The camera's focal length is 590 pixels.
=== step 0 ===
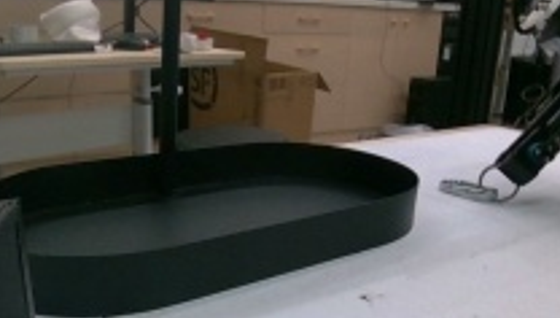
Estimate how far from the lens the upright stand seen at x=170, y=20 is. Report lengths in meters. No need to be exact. 0.4m
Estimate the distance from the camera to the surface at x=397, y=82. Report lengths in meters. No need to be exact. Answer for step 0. 3.5m
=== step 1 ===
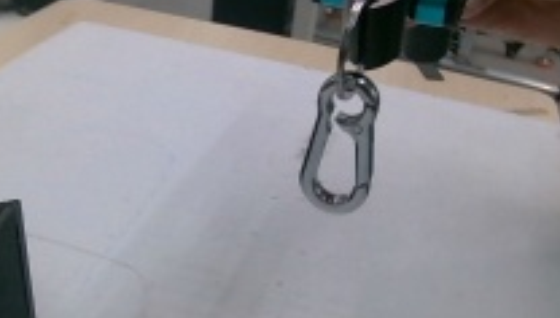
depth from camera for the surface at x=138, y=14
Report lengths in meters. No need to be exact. 0.7m
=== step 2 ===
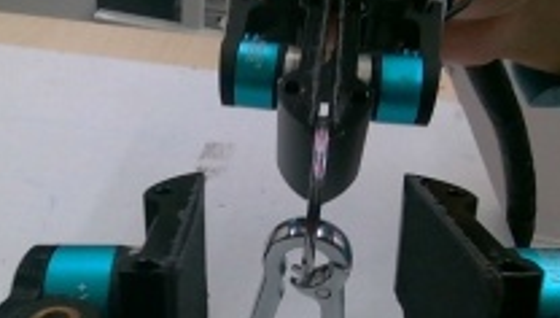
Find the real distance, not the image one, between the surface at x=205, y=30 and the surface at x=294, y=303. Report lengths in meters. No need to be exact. 1.9m
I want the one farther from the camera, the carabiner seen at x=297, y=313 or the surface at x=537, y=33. The carabiner seen at x=297, y=313
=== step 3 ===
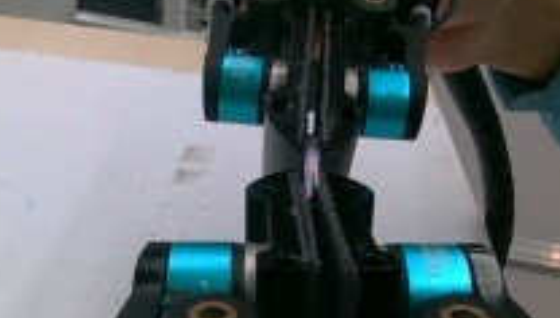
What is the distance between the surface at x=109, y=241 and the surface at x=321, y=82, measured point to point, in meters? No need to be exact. 0.3m
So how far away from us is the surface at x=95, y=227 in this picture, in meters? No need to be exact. 0.4m
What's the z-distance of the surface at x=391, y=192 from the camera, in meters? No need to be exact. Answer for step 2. 0.4m
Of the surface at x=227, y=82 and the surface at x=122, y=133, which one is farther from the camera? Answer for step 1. The surface at x=227, y=82
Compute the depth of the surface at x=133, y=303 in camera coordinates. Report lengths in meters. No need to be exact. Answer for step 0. 0.3m
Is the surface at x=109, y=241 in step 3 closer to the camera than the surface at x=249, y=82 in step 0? Yep
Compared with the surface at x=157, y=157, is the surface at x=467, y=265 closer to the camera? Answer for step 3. Yep
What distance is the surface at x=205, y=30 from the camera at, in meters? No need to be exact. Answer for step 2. 2.1m
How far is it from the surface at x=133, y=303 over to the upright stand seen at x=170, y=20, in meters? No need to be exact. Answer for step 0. 0.2m
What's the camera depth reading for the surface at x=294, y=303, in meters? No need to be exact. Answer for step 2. 0.3m
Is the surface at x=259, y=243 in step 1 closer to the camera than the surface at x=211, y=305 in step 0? Nope
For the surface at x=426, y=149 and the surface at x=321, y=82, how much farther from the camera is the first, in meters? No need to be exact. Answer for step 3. 0.4m
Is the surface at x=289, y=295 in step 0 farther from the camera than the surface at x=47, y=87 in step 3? Nope
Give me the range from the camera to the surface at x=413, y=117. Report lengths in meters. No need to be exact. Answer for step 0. 3.4m
